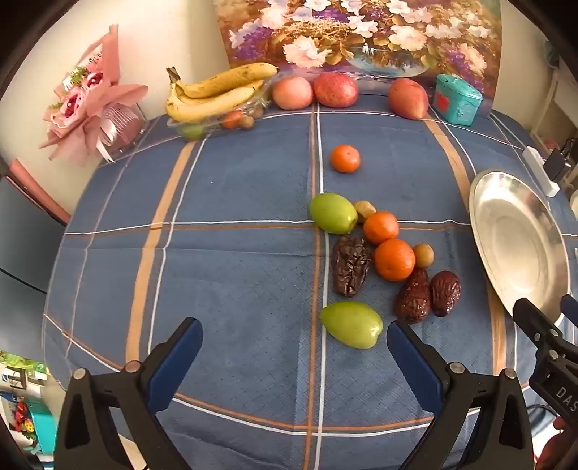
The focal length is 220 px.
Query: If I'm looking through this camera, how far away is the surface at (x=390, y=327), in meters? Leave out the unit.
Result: 0.101
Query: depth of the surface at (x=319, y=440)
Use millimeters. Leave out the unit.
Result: 143
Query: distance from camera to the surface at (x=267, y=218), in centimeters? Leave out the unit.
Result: 24.3
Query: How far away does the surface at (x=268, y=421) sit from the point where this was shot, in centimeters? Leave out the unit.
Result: 15.7
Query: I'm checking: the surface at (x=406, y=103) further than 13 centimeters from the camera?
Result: Yep.
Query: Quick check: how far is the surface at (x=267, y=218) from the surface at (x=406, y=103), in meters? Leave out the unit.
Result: 0.290
